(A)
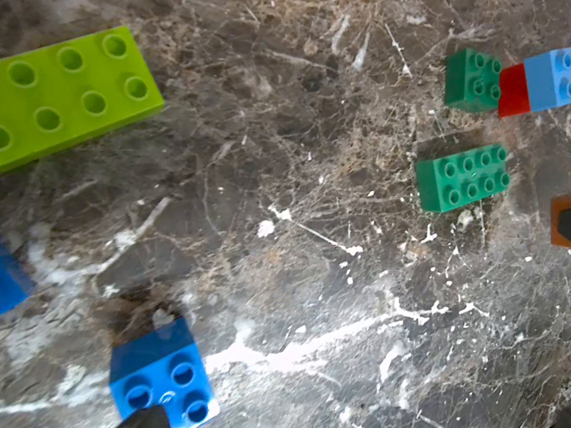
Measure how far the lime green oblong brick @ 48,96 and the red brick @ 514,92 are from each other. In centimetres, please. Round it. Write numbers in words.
twenty-six centimetres

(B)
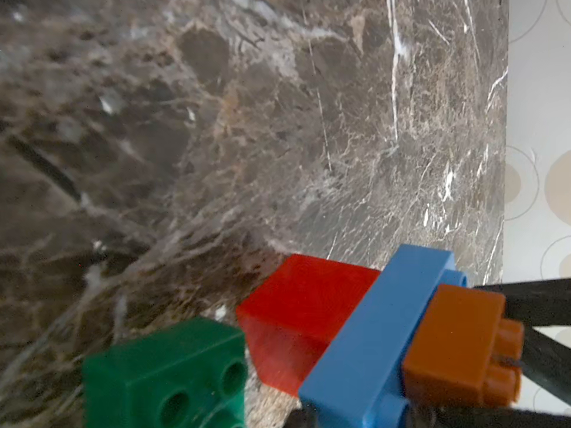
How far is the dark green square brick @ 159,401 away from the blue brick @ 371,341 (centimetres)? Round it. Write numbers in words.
five centimetres

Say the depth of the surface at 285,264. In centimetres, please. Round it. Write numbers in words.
fifteen centimetres

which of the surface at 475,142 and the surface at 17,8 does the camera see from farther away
the surface at 475,142

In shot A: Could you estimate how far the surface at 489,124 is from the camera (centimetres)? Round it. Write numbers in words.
twenty-seven centimetres

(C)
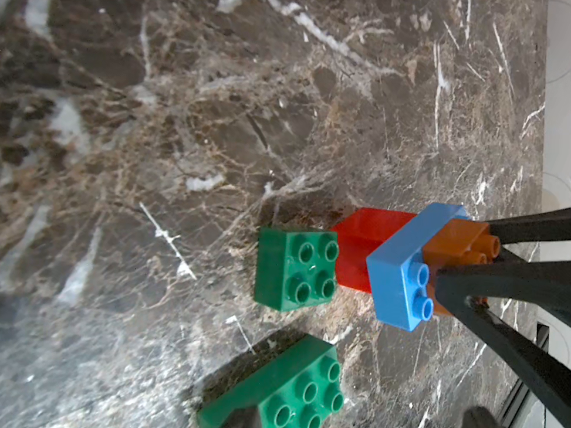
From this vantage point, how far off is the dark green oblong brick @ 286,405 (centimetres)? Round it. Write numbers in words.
seventeen centimetres

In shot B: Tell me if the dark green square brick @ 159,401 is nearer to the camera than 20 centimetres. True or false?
true

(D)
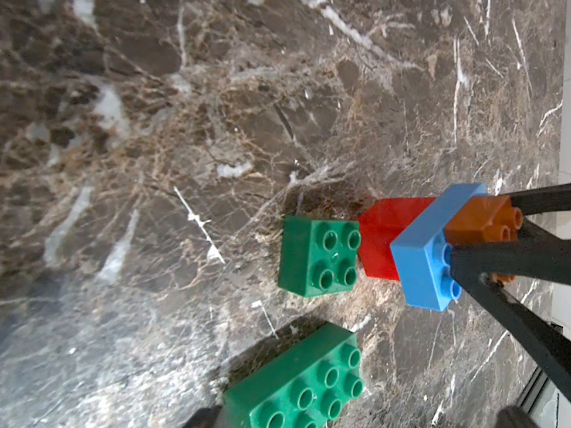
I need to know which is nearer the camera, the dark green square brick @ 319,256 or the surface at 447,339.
the dark green square brick @ 319,256

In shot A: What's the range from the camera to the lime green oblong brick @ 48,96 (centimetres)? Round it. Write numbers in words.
sixteen centimetres

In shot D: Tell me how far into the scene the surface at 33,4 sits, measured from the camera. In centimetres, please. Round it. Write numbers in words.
twelve centimetres

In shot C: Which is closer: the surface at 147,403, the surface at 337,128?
the surface at 147,403

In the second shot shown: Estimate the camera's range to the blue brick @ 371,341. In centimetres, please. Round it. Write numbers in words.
ten centimetres

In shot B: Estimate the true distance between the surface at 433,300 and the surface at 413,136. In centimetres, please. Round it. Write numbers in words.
fourteen centimetres

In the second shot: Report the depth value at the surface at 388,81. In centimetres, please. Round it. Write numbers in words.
twenty centimetres

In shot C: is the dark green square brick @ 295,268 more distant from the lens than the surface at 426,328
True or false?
false

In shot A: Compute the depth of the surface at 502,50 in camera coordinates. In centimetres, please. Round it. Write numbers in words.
twenty-seven centimetres

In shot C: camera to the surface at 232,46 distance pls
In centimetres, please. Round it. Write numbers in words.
sixteen centimetres

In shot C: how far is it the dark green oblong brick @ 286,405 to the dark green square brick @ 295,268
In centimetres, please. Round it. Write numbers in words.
five centimetres

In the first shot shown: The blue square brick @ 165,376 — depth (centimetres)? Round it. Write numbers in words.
sixteen centimetres

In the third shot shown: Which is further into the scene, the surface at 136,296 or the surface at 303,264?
the surface at 303,264

